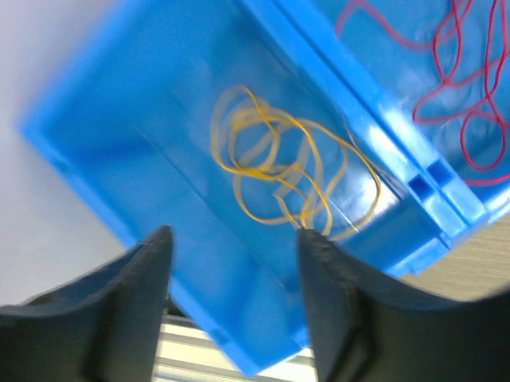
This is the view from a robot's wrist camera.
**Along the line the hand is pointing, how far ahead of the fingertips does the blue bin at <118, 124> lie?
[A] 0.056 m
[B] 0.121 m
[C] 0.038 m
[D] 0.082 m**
B

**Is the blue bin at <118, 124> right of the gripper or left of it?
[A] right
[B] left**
B

